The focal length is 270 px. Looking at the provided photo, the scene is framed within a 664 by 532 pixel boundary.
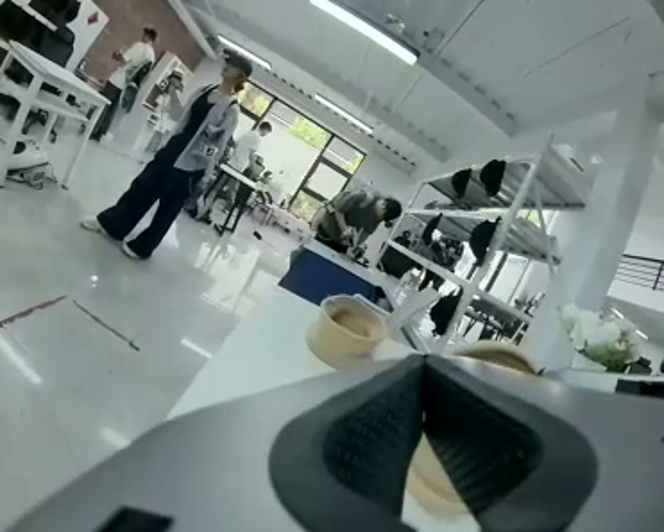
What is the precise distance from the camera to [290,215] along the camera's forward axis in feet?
15.45

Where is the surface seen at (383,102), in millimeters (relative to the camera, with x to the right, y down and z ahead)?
(708, -2589, 3763)

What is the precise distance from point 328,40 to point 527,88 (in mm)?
2674

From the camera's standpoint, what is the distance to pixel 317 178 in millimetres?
4539

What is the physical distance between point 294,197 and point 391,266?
229.3cm

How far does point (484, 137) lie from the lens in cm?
286.4

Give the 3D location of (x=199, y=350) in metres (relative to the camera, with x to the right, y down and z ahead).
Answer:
(-0.737, 0.466, 1.512)

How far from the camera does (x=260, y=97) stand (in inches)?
180.89

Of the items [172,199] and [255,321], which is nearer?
[255,321]

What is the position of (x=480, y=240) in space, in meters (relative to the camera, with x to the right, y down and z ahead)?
(0.733, -0.111, 1.201)

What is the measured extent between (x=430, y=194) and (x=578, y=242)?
11.148ft

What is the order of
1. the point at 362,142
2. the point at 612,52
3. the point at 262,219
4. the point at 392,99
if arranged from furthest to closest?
the point at 262,219
the point at 362,142
the point at 392,99
the point at 612,52

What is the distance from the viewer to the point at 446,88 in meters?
2.20

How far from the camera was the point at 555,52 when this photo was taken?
1.12 meters

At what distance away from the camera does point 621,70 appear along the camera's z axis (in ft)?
2.68

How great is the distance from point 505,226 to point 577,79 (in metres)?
1.57

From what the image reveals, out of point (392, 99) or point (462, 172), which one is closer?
point (462, 172)

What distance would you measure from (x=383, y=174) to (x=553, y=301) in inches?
150.07

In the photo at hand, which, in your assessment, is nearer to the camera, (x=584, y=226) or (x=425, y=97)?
(x=584, y=226)

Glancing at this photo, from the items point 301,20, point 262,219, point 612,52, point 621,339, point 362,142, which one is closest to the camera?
point 621,339

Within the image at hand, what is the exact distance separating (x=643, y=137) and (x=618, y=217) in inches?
24.01

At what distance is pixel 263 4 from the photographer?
2.84 metres

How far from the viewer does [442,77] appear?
82.92 inches
